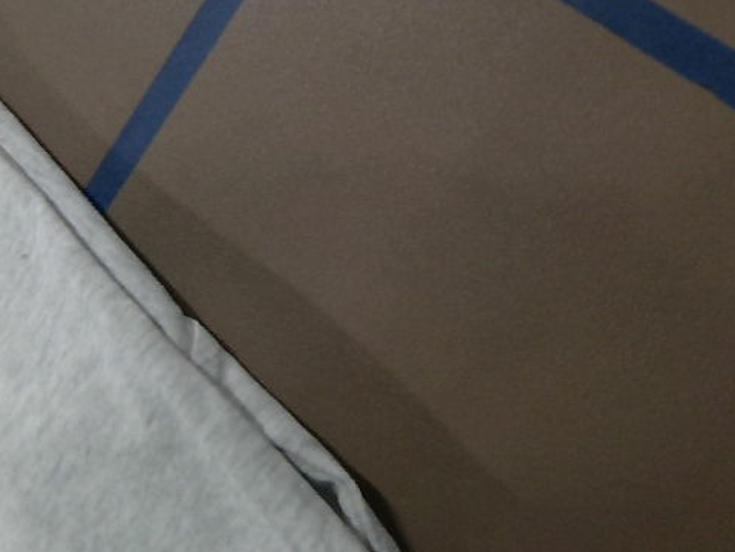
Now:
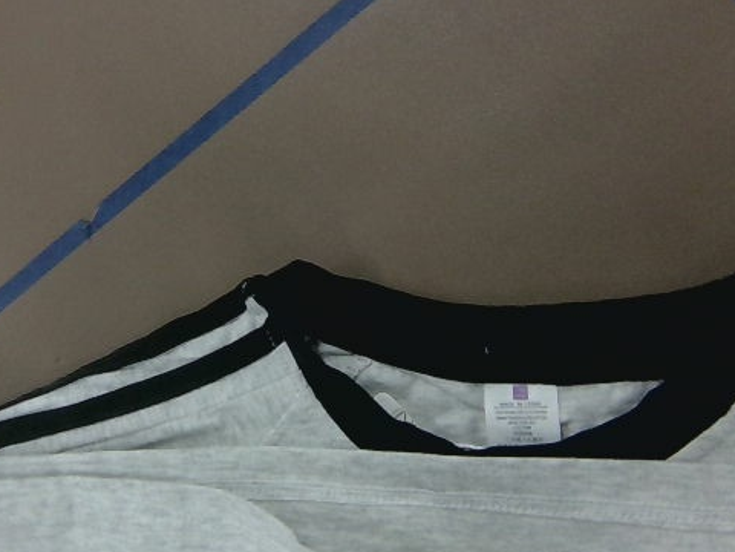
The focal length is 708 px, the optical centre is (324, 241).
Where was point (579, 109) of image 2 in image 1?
[451, 261]
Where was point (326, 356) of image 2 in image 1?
out of view
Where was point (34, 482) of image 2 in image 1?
out of view
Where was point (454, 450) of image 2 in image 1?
out of view
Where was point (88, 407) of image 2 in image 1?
out of view
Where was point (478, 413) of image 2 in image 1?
out of view
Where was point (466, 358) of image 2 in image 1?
out of view
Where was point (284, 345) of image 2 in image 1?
out of view
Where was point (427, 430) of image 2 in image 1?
out of view
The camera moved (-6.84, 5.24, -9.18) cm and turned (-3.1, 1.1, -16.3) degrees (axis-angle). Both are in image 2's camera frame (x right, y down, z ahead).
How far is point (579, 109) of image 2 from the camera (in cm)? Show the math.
Match in image 1: (451, 261)
Lens distortion: small
Without the rotation = (451, 261) rotated by (3.1, -1.1, 16.3) degrees = (432, 256)
Disparity in x = 432 - 579 = -147 px
Pixels from centre = 432 - 324 = 108 px
Depth = (focal length × move right - pixels from centre × move ahead) / disparity = (708 × (-6.84) - 108 × (-9.18)) / (-147) = (-4842.72 - (-991.44)) / (-147) = -3851.28 / (-147) = 26.2 cm
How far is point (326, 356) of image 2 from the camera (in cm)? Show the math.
Match in image 1: out of view, so can't triangulate
Depth by eye ≈ 28.5 cm
